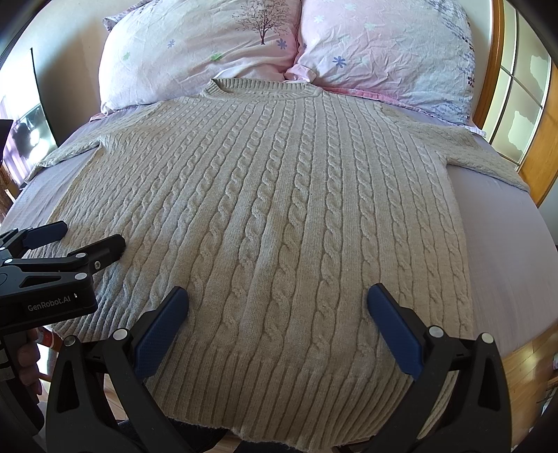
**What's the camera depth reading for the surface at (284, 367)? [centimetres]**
Estimated at 9.2 cm.

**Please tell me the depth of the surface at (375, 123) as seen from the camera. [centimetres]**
Around 25.7 cm.

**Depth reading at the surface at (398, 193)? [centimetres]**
Close to 16.9 cm.

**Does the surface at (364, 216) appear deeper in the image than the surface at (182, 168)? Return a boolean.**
false

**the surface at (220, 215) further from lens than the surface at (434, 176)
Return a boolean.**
false

